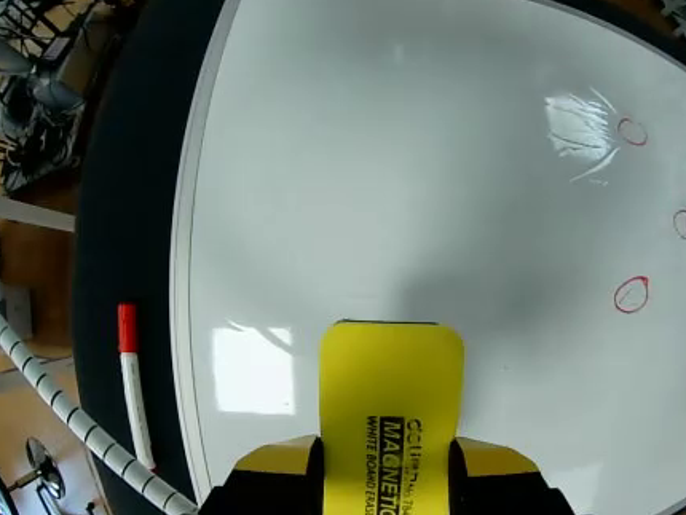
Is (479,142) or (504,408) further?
(479,142)

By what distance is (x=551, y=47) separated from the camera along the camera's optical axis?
22.3cm

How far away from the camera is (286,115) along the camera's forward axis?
0.752ft

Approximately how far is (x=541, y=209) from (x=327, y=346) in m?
0.19

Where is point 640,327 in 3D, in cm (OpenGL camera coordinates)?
(24.3, -5.1, -19.2)

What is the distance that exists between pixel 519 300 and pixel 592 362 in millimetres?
85

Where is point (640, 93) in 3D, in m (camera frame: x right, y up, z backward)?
(0.293, 0.186, -0.212)

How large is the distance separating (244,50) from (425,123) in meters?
0.17

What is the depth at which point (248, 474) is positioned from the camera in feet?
0.24

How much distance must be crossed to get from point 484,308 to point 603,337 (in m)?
0.11

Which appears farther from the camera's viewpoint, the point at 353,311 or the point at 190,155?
the point at 190,155

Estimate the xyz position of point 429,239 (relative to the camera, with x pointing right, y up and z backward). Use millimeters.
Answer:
(56, 12, -212)

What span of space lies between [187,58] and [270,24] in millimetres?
81

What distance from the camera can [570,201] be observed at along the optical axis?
0.21 meters

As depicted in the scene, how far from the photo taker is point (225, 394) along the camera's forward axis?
211mm

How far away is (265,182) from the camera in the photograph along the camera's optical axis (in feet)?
0.74

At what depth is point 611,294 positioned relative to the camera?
0.648 ft

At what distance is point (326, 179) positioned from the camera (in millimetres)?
221

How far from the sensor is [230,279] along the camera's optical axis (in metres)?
0.22

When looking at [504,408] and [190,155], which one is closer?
[504,408]

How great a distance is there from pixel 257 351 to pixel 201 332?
1.73 inches
